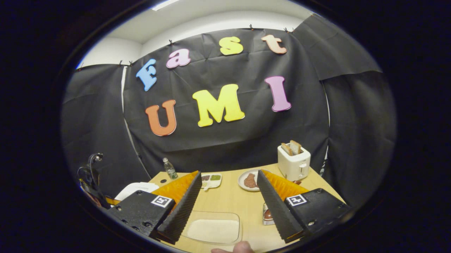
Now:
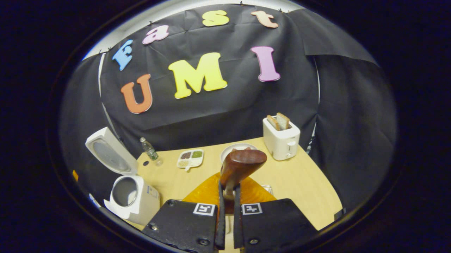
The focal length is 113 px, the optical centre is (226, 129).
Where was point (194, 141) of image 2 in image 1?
[213, 166]
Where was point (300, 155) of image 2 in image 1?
[312, 176]
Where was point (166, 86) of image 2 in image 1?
[190, 114]
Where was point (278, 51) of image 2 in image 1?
[289, 79]
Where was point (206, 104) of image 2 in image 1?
[225, 132]
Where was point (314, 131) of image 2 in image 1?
[327, 155]
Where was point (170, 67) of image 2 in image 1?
[193, 96]
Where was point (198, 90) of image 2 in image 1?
[219, 120]
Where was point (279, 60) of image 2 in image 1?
[290, 88]
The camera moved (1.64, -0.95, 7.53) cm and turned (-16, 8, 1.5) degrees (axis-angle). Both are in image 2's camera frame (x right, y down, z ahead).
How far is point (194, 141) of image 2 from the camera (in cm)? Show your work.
Match in image 1: (213, 166)
Lens distortion: too large to triangulate
Depth ≈ 84.0 cm
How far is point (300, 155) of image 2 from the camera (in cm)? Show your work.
Match in image 1: (312, 176)
Lens distortion: too large to triangulate
Depth ≈ 47.7 cm
